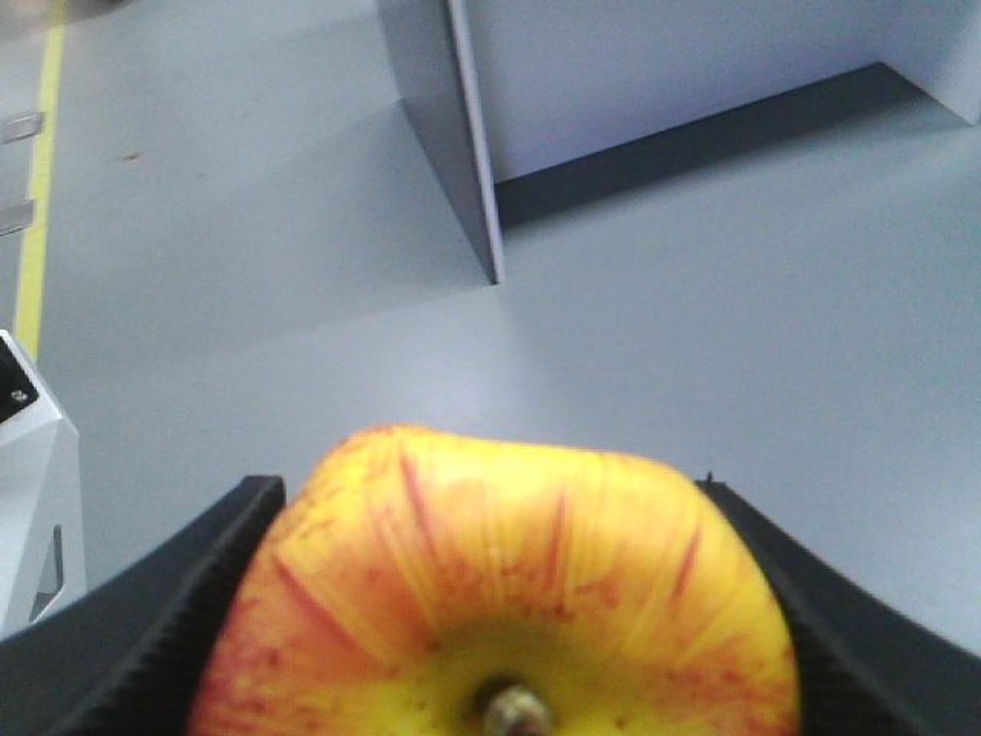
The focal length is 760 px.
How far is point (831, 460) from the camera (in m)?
1.244
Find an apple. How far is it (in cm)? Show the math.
Position in the image: (451, 586)
Opposite edges: (242, 581), (765, 581)
Size in pixels = 765 - 242 = 523 px
Physical size ~ 6.2 cm
Distance = focal length * physical size / size in pixels = 760 * 6.2 / 523 = 9.0 cm
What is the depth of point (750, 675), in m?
0.086
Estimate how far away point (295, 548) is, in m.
0.088
